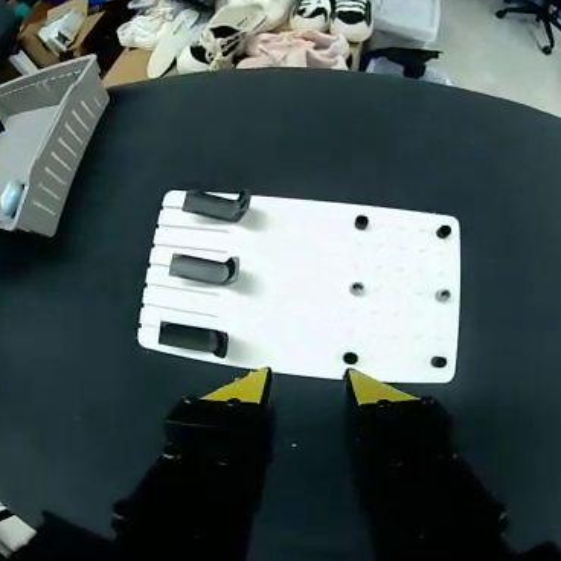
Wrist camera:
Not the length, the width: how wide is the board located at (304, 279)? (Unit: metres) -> 0.158 metres
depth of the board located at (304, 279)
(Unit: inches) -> 11.2 inches
